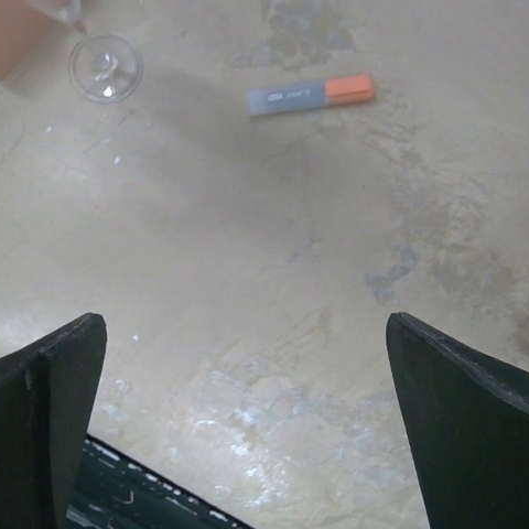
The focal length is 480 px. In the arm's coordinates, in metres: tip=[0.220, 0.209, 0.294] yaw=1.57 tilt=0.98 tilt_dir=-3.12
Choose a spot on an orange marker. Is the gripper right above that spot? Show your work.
Orange marker: pixel (343, 90)
Where the gripper would land: (257, 314)
Offset right in the image ≈ 0.077 m
Offset up in the image ≈ 0.201 m
Image right, in the arm's axes = (cos(yaw), sin(yaw)) = (cos(1.57), sin(1.57)) = (0.001, 1.000)
Image up, in the arm's axes = (-sin(yaw), cos(yaw)) = (-1.000, 0.001)
Move = offset right · image right + offset up · image up = 0.077 · (0.001, 1.000) + 0.201 · (-1.000, 0.001) = (-0.201, 0.077) m
New position = tip + move = (0.220, 0.209) + (-0.201, 0.077) = (0.019, 0.286) m
Length of the move = √((-0.201)² + 0.077²) = 0.215 m
Lined up (within 0.02 m)? 0.215 ≥ 0.02, so no
